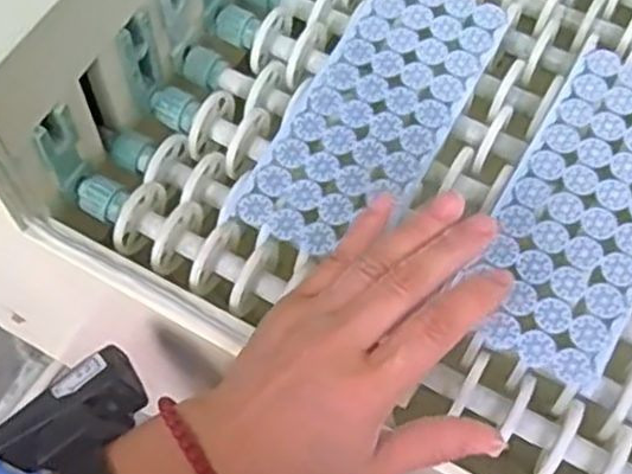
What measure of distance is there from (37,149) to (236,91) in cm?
13.3

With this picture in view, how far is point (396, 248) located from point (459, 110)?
5.17 inches

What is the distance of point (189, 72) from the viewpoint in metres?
0.490

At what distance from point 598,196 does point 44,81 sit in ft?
0.908

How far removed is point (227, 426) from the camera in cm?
34.6

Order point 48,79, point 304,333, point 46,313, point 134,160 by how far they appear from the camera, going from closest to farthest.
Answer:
point 304,333 → point 48,79 → point 134,160 → point 46,313

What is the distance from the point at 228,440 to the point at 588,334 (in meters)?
0.174

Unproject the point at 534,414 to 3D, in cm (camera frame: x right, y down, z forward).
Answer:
(10.2, 8.3, 38.7)

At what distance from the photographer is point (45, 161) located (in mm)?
408

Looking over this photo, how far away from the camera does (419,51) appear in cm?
47.1

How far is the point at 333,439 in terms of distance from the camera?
0.331 meters

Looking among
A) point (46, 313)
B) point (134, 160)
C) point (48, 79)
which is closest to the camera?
point (48, 79)

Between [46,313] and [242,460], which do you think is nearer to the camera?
[242,460]

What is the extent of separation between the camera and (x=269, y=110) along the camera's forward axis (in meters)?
0.478

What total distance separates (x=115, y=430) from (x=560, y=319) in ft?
0.694

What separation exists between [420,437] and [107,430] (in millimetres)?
137

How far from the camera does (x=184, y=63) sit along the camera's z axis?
0.488 meters

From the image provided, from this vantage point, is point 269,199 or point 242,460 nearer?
point 242,460

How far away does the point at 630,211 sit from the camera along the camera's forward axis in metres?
0.422

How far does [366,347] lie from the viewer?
1.090ft

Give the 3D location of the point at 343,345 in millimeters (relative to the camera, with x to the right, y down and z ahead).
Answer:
(11, 44, 331)

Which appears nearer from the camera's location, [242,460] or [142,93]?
[242,460]

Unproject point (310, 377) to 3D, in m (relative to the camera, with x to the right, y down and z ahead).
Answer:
(-0.003, 0.057, 0.332)
